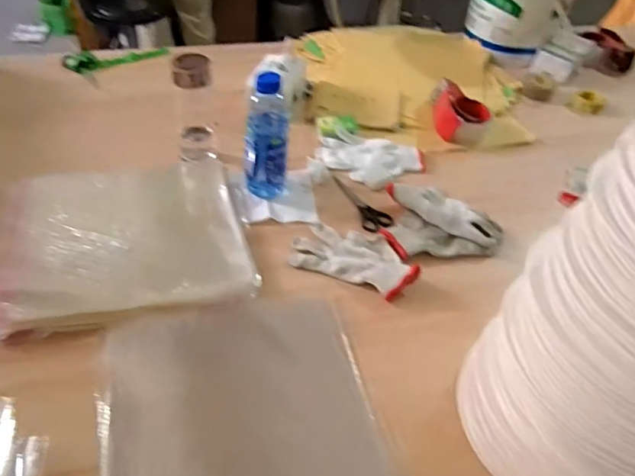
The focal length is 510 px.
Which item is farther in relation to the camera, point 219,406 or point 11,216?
point 11,216

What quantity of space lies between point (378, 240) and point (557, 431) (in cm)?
38.3

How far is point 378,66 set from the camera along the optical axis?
1.194m

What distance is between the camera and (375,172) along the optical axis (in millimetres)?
930

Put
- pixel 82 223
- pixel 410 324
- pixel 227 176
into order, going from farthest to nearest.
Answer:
pixel 227 176 → pixel 82 223 → pixel 410 324

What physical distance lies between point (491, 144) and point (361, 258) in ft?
1.456

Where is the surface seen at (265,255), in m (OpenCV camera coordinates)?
(-0.077, 0.027, 0.754)

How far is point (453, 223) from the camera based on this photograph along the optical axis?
824mm

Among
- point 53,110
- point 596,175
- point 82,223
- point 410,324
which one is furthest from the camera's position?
point 53,110

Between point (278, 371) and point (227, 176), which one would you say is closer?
point (278, 371)

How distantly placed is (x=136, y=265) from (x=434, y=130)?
25.04 inches

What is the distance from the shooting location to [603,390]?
425mm

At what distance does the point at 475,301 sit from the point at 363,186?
0.962 feet

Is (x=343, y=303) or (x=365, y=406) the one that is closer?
(x=365, y=406)

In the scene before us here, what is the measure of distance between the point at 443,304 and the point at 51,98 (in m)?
0.867

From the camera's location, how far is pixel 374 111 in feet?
3.502

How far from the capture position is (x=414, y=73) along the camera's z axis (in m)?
1.175

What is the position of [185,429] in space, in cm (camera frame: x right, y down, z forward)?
(-14.8, 21.5, 56.8)

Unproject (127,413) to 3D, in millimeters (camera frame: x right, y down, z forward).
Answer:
(-214, 197, 565)

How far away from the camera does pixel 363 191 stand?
2.913 feet

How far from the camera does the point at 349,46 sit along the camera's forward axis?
4.164ft

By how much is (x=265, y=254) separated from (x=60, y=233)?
11.66 inches

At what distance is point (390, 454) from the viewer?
56.6 cm
